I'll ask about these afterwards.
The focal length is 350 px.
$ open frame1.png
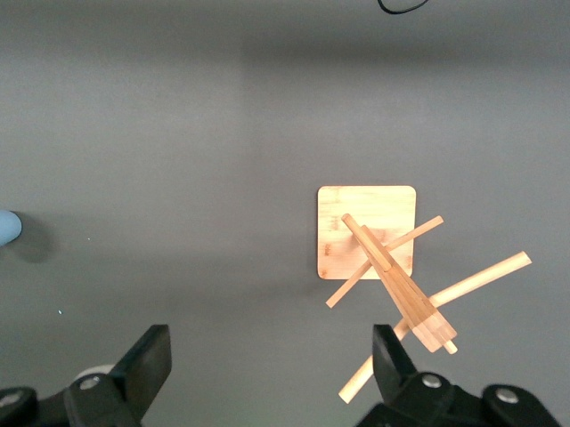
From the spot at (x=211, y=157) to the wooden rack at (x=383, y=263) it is 35.1 cm.
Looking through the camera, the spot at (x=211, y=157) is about 58.2 cm away.
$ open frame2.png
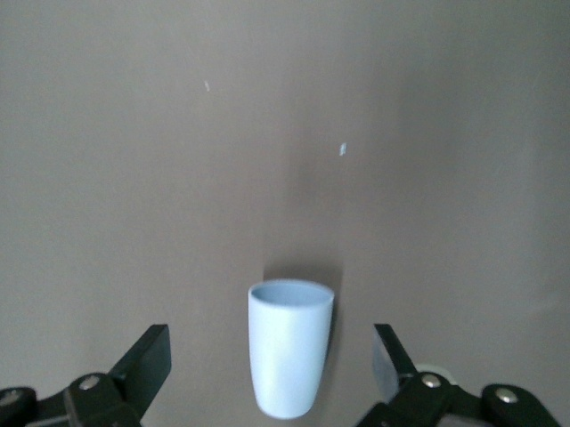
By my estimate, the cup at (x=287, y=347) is 28.4 cm from the camera.
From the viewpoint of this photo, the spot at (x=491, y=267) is 36.1 cm away.
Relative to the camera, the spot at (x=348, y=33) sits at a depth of 36.6 cm.
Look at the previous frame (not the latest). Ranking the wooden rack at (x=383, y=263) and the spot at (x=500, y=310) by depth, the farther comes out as the spot at (x=500, y=310).
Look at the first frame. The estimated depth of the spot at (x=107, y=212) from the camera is 60.4 cm.
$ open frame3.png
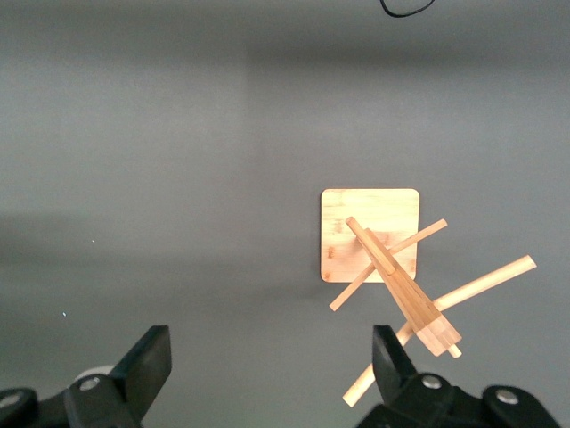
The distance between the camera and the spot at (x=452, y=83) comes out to 54.7 cm.
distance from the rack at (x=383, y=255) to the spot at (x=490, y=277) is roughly 11.4 cm
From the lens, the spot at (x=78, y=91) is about 57.9 cm away.
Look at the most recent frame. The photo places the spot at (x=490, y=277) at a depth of 26.1 cm.
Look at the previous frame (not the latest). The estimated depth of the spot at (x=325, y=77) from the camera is 36.4 cm.
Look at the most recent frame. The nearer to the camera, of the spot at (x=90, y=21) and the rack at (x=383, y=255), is the rack at (x=383, y=255).
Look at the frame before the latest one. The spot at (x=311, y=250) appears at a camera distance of 35.7 cm.
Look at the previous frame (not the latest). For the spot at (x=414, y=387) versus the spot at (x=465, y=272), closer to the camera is the spot at (x=414, y=387).
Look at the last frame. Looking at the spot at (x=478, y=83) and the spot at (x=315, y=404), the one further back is the spot at (x=315, y=404).
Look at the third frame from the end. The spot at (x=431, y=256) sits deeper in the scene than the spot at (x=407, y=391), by 48.8 cm.
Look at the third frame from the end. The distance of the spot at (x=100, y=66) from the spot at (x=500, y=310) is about 80.2 cm.
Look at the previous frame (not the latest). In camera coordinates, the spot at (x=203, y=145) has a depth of 35.8 cm.
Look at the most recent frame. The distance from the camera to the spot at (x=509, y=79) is 54.1 cm.
